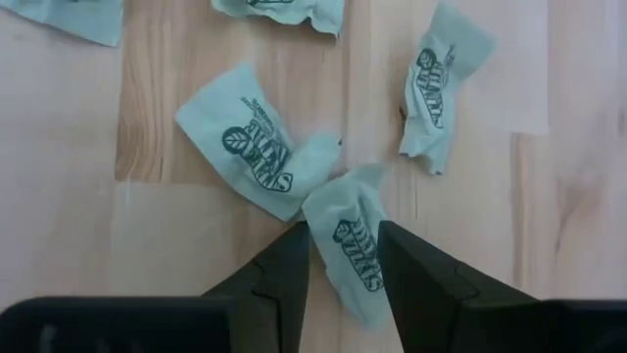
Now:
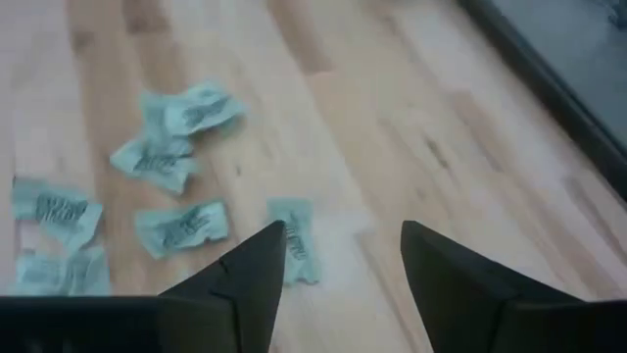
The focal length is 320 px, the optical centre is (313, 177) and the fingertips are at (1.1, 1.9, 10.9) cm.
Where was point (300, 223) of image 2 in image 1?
[452, 75]
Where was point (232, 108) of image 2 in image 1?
out of view
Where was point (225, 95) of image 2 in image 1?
out of view
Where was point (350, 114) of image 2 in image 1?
out of view
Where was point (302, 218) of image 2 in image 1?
[458, 69]
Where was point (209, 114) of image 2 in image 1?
out of view
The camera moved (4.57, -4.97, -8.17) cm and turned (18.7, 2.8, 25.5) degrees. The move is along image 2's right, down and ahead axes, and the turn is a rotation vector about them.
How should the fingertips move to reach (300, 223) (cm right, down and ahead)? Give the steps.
In image 1: (452, 75)
Lens distortion: small
With the camera's turn undone = (452, 75) rotated by (-18.7, -2.8, -25.5) degrees = (395, 139)
Parallax in x = 395 − 300 = 95 px
Pixels from centre = 395 − 313 = 82 px
Depth = (focal length × move right − pixels from centre × move ahead) / parallax = (320 × 4.57 − 82 × (-8.17)) / 95 = (1462.4 − (-669.94)) / 95 = 2132.34 / 95 = 22.4 cm
Right of the camera = (x − centre x) × depth / focal length = (300 − 313) × 22.4 / 320 = -0.9 cm
Down from the camera = (y − centre y) × depth / focal length = (223 − 177) × 22.4 / 320 = 3.2 cm
From the fingertips = (right, down, depth) − fingertips = (-0.9, 3.2, 22.4) − (1.1, 1.9, 10.9) = (-2.0, 1.3, 11.5) cm
Between the fingers? no
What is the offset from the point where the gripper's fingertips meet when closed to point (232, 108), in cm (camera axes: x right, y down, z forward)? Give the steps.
In image 1: out of view, so can't triangulate
Estimated depth ≈ 25.3 cm
Right of the camera = (x − centre x) × depth / focal length = (232 − 313) × 25.3 / 320 = -6.4 cm
Down from the camera = (y − centre y) × depth / focal length = (108 − 177) × 25.3 / 320 = -5.5 cm
From the fingertips = (right, down, depth) − fingertips = (-6.4, -5.5, 25.3) − (1.1, 1.9, 10.9) = (-7.5, -7.4, 14.4) cm
Between the fingers? no
